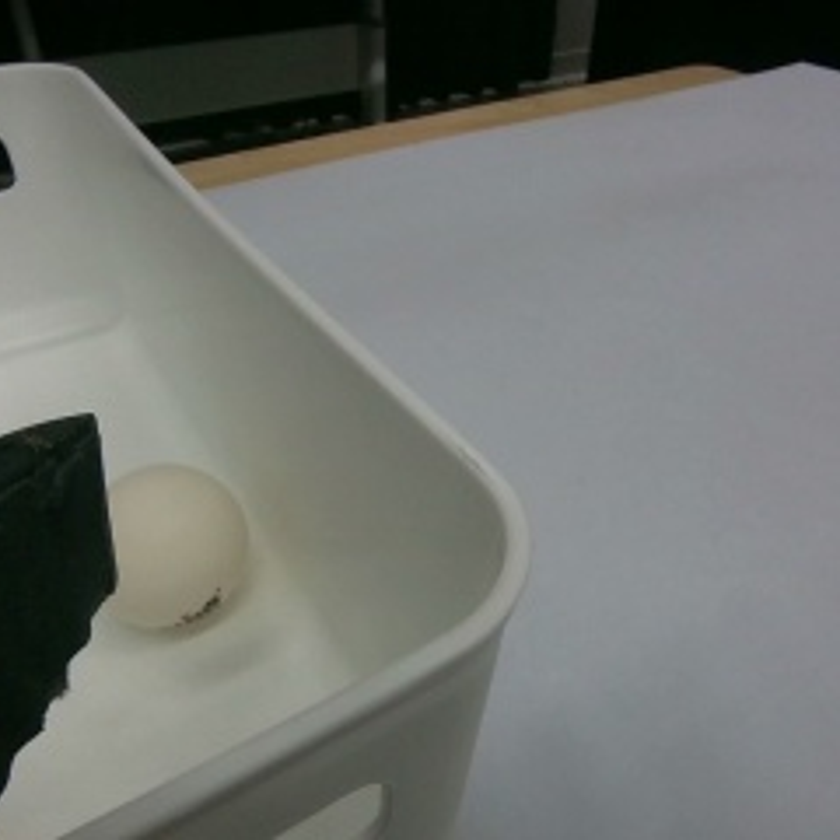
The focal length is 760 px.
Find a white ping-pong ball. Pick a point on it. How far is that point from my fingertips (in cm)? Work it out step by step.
Where the fingertips would meet: at (477, 470), depth ≈ 11.4 cm
White ping-pong ball: at (180, 523), depth ≈ 18.4 cm
Ahead = object depth - fingertip depth = 18.4 - 11.4 = 7.0 cm
Right of the fingertips ≈ -6.6 cm
Down from the fingertips ≈ 1.7 cm
Total distance = sqrt(ahead^2 + right^2 + down^2) = sqrt(7.0^2 + (-6.6)^2 + 1.7^2) = 9.8 cm
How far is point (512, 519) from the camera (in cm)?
9.7
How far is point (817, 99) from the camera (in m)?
0.58
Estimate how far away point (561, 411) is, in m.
0.27
